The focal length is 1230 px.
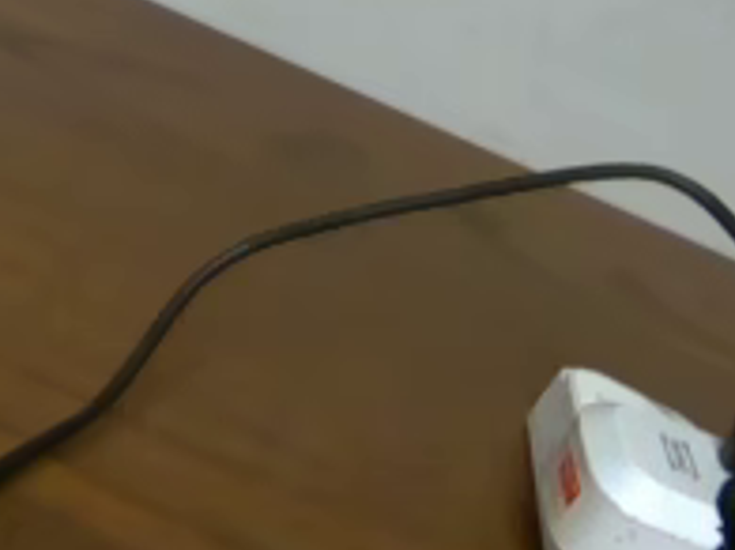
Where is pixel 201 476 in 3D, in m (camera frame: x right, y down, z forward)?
(-0.048, 0.057, 0.358)

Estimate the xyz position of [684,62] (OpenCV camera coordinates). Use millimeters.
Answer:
(147, -104, 625)

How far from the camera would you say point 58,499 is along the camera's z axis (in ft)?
1.067

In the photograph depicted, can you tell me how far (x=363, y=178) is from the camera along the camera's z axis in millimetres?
550

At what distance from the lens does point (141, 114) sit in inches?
19.89

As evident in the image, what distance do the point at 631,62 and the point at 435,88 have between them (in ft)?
0.304

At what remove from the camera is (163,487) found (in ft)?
1.137

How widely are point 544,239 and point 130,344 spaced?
9.70 inches

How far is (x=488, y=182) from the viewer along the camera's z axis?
59.9 cm

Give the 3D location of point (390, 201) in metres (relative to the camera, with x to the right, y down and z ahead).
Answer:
(0.008, -0.032, 0.542)

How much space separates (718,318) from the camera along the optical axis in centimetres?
59.1

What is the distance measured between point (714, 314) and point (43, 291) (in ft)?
1.068

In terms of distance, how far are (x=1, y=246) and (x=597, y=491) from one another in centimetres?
19.3

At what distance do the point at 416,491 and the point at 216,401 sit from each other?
6.6 centimetres

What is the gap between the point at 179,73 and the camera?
1.811 feet

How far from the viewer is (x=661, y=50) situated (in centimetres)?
62.3

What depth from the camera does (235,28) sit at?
622 mm

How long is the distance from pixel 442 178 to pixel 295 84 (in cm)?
8.3
